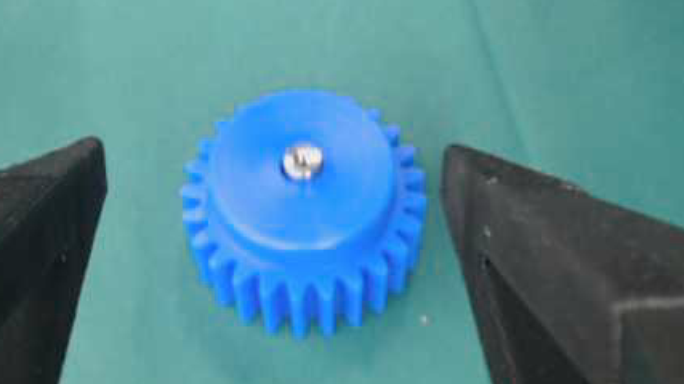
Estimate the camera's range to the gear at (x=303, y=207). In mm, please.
About 315 millimetres
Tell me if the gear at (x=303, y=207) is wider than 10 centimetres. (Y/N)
N
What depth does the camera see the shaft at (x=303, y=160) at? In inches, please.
About 12.7 inches
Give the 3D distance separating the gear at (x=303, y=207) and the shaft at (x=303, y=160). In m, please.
About 0.015 metres
